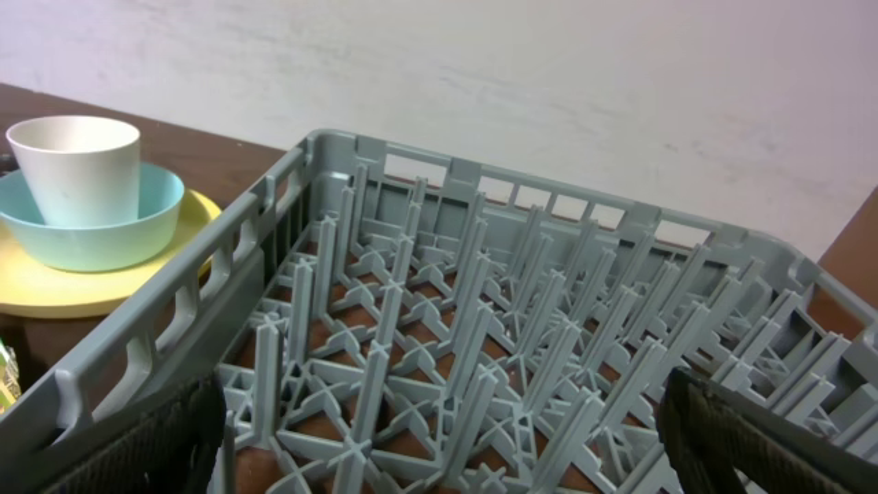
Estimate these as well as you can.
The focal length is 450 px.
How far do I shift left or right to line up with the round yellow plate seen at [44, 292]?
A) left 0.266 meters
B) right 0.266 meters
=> A) left 0.266 meters
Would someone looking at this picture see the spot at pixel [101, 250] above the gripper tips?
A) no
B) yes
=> B) yes
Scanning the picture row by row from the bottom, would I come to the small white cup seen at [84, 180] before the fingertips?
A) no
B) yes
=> A) no
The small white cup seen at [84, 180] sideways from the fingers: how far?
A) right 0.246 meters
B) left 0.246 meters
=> B) left 0.246 meters
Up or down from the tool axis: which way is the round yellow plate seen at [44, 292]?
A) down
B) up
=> A) down
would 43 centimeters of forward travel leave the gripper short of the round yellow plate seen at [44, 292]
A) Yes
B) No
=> B) No
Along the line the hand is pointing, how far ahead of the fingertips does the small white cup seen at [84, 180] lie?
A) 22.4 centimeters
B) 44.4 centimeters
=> A) 22.4 centimeters
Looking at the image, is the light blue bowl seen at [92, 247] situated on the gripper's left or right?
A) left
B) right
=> A) left
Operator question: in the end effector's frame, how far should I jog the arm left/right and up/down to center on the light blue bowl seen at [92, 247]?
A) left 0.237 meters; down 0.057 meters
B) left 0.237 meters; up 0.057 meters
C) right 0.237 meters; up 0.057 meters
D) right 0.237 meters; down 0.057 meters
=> A) left 0.237 meters; down 0.057 meters
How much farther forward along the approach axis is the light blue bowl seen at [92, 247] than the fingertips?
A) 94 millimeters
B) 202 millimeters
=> B) 202 millimeters
